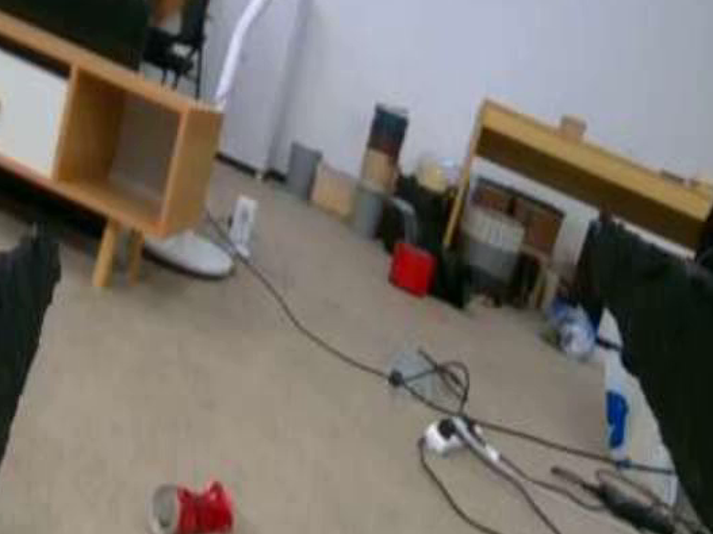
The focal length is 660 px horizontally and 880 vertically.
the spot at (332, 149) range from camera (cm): 445
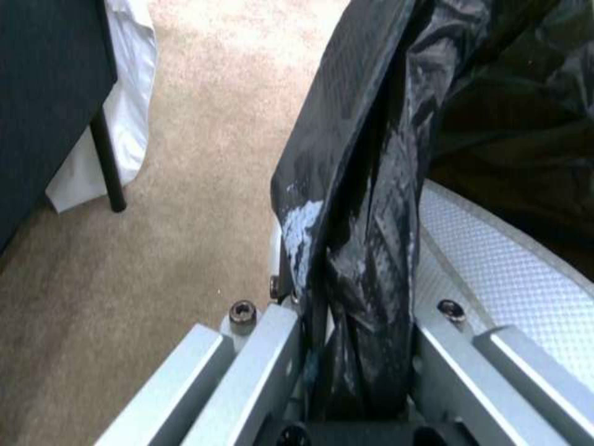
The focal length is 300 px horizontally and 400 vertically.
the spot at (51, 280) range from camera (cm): 47
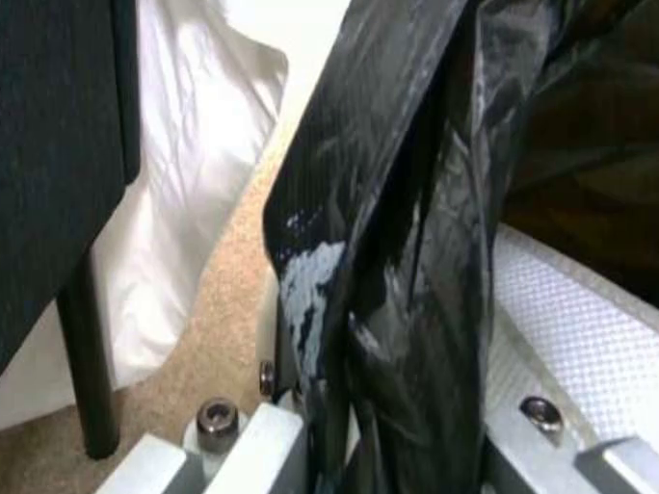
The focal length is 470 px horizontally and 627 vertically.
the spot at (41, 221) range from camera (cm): 17
